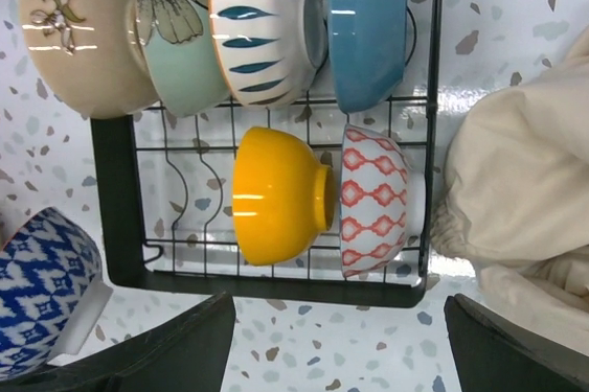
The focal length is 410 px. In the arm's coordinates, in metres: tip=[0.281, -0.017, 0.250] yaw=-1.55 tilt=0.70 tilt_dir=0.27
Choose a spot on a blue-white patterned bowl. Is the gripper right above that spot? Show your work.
Blue-white patterned bowl: at (51, 259)
Going straight down, the gripper lands at: (379, 238)
Gap right in the image ≈ -0.182 m
Gap up in the image ≈ -0.006 m
Image right, in the arm's axes = (cos(yaw), sin(yaw)) = (cos(-1.55), sin(-1.55)) = (0.021, -1.000)
Image up, in the arm's axes = (-sin(yaw), cos(yaw)) = (1.000, 0.021)
Move = gap right * image right + gap up * image up = -0.182 * (0.021, -1.000) + (-0.006) * (1.000, 0.021) = (-0.010, 0.182) m
Target = tip + move = (0.281, -0.017) + (-0.010, 0.182) = (0.271, 0.165) m
Length of the move = sqrt((-0.010)^2 + 0.182^2) = 0.182 m
Lined up (within 0.02 m)? 0.182 >= 0.02, so no
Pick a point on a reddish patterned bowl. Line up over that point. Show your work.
Reddish patterned bowl: at (383, 202)
Going straight down, the gripper lands at: (379, 238)
Gap right in the image ≈ 0.002 m
Gap up in the image ≈ 0.024 m
Image right, in the arm's axes = (cos(yaw), sin(yaw)) = (cos(-1.55), sin(-1.55)) = (0.021, -1.000)
Image up, in the arm's axes = (-sin(yaw), cos(yaw)) = (1.000, 0.021)
Move = gap right * image right + gap up * image up = 0.002 * (0.021, -1.000) + 0.024 * (1.000, 0.021) = (0.024, -0.001) m
Target = tip + move = (0.281, -0.017) + (0.024, -0.001) = (0.305, -0.018) m
Length of the move = sqrt(0.024^2 + (-0.001)^2) = 0.024 m
Lined up to begin with (within 0.02 m)? 0.024 >= 0.02, so no
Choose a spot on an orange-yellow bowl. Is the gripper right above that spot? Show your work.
Orange-yellow bowl: at (284, 203)
Going straight down, the gripper lands at: (379, 238)
Gap right in the image ≈ -0.068 m
Gap up in the image ≈ 0.021 m
Image right, in the arm's axes = (cos(yaw), sin(yaw)) = (cos(-1.55), sin(-1.55)) = (0.021, -1.000)
Image up, in the arm's axes = (-sin(yaw), cos(yaw)) = (1.000, 0.021)
Move = gap right * image right + gap up * image up = -0.068 * (0.021, -1.000) + 0.021 * (1.000, 0.021) = (0.020, 0.068) m
Target = tip + move = (0.281, -0.017) + (0.020, 0.068) = (0.301, 0.051) m
Length of the move = sqrt(0.020^2 + 0.068^2) = 0.071 m
Lined up (within 0.02 m)? 0.071 >= 0.02, so no
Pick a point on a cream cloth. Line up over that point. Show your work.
Cream cloth: at (556, 208)
Going straight down, the gripper lands at: (379, 238)
Gap right in the image ≈ 0.119 m
Gap up in the image ≈ 0.019 m
Image right, in the arm's axes = (cos(yaw), sin(yaw)) = (cos(-1.55), sin(-1.55)) = (0.021, -1.000)
Image up, in the arm's axes = (-sin(yaw), cos(yaw)) = (1.000, 0.021)
Move = gap right * image right + gap up * image up = 0.119 * (0.021, -1.000) + 0.019 * (1.000, 0.021) = (0.021, -0.119) m
Target = tip + move = (0.281, -0.017) + (0.021, -0.119) = (0.302, -0.136) m
Length of the move = sqrt(0.021^2 + (-0.119)^2) = 0.121 m
Lined up to begin with (within 0.02 m)? 0.121 >= 0.02, so no
